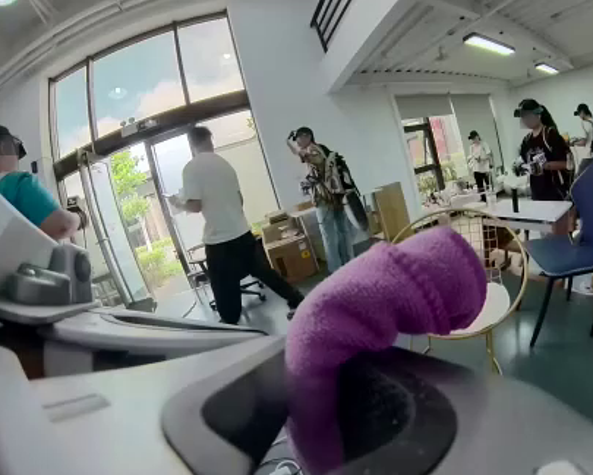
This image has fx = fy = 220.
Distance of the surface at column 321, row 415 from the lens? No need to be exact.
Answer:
8 centimetres.
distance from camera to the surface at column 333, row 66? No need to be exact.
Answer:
Looks like 249 centimetres.
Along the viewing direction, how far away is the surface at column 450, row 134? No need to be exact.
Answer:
The depth is 368 centimetres.
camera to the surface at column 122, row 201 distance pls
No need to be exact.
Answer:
308 centimetres.
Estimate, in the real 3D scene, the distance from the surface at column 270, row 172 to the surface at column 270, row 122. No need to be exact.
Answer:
Roughly 71 centimetres in a straight line.
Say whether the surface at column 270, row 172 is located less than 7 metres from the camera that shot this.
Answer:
Yes
